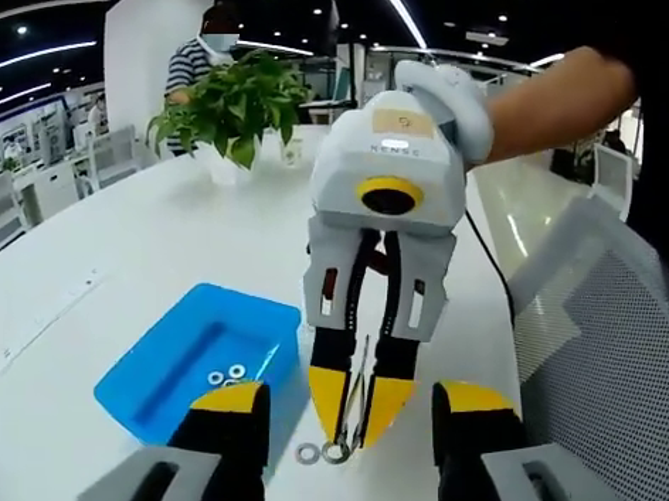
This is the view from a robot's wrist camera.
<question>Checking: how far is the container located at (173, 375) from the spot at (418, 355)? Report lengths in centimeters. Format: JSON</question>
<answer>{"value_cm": 24.0}</answer>
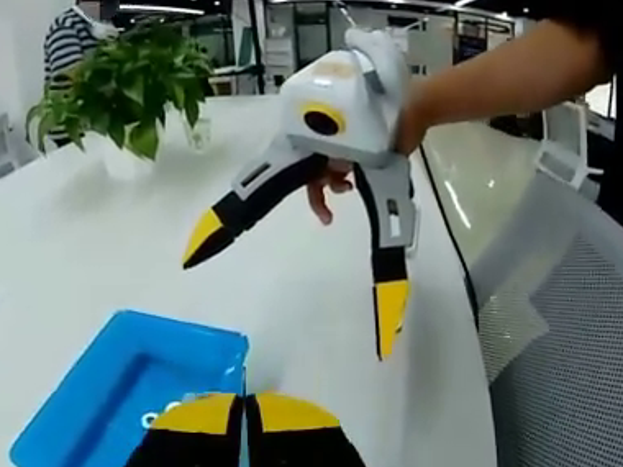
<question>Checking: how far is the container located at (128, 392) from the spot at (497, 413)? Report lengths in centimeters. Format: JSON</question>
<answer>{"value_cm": 36.6}</answer>
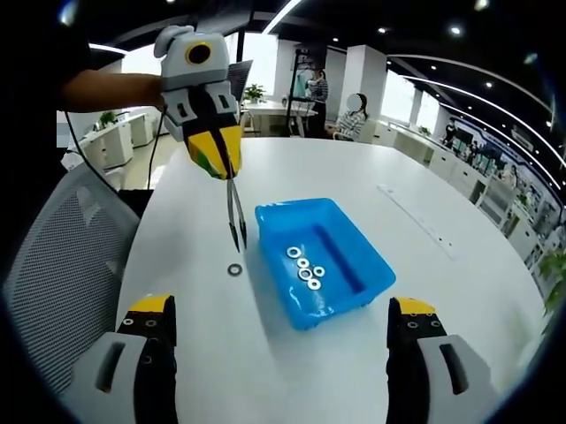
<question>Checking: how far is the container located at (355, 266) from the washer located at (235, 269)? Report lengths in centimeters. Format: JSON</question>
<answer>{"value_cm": 15.9}</answer>
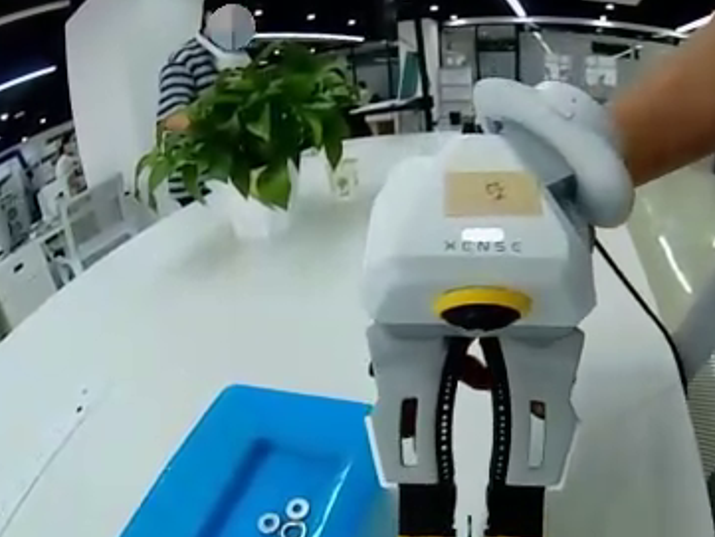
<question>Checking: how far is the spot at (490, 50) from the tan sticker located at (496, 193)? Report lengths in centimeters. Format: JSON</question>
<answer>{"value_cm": 648.6}</answer>
